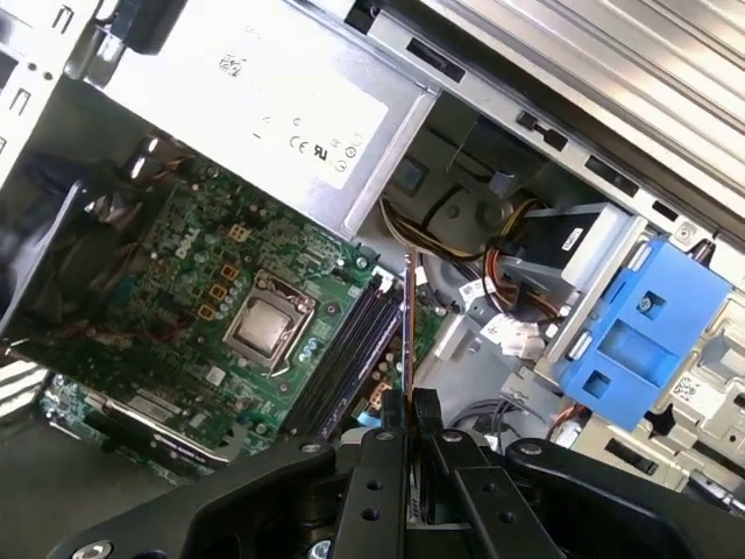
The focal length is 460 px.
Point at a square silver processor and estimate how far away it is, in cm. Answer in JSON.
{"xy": [271, 324], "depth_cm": 35.8}
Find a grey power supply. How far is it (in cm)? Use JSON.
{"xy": [256, 93], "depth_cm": 20.5}
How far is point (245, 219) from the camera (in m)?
0.35
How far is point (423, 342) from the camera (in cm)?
36.7
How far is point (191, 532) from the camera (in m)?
0.08
